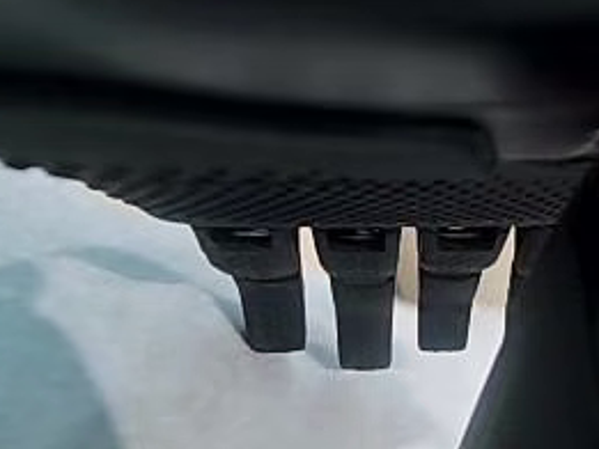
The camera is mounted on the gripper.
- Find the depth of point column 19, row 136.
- 74 mm.
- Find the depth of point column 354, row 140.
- 68 mm.
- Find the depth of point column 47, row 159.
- 79 mm.
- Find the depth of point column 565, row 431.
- 63 mm.
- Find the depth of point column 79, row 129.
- 72 mm.
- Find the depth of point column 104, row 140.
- 73 mm.
